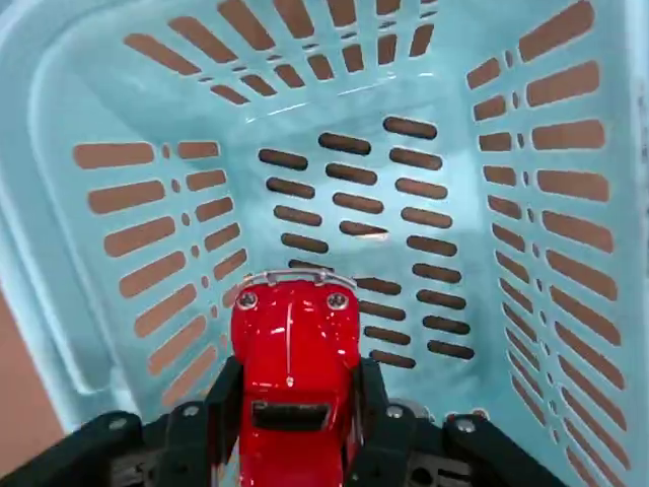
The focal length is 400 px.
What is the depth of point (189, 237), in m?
0.224
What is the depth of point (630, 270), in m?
0.135
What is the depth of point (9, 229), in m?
0.133
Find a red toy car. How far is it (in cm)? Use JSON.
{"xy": [296, 329], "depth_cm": 12.9}
